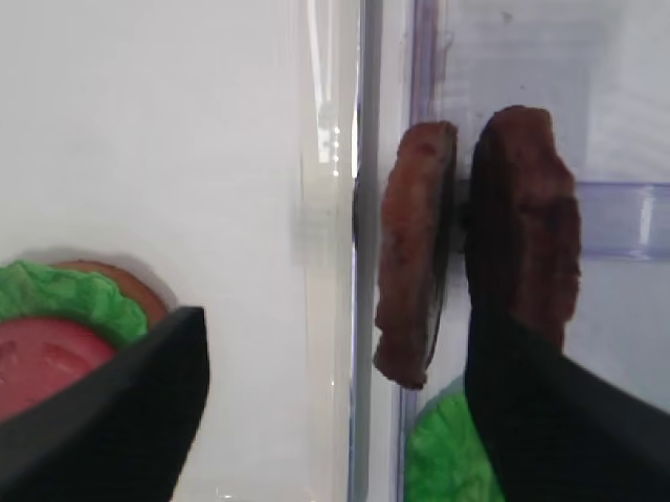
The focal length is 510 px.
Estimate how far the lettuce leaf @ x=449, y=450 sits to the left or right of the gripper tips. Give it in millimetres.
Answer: Right: 52 millimeters.
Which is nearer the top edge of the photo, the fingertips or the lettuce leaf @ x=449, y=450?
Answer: The fingertips.
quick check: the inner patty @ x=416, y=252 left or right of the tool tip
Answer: Right.
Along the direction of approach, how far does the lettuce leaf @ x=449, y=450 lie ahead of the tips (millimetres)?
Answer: Approximately 77 millimeters.
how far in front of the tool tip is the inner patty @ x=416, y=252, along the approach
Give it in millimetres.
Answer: Approximately 26 millimeters.
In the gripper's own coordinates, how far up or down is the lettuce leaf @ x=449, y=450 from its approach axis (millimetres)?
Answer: Down: 109 millimeters.
